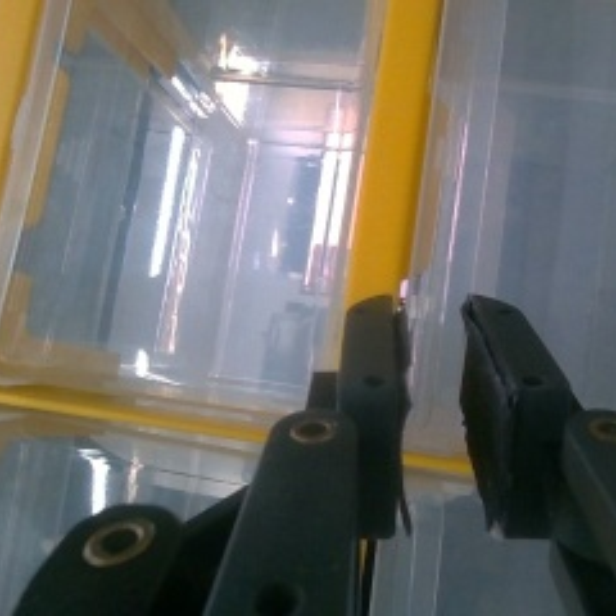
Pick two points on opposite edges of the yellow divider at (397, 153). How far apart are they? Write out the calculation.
Real span ≈ 1.0 cm
Edges: (366, 150), (422, 157)
Apparent span = √((422 - 366)² + (157 - 150)²) = 56 px
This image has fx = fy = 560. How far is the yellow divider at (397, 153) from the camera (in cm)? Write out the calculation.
Distance from the camera = focal length × real span / apparent span = 560 × 1.0 / 56 = 10.0 cm
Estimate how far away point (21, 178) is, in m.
0.11
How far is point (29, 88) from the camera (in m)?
0.11
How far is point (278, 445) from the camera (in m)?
0.07
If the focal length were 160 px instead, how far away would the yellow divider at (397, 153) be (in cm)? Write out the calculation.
Distance from the camera = focal length × real span / apparent span = 160 × 1.0 / 56 = 2.9 cm
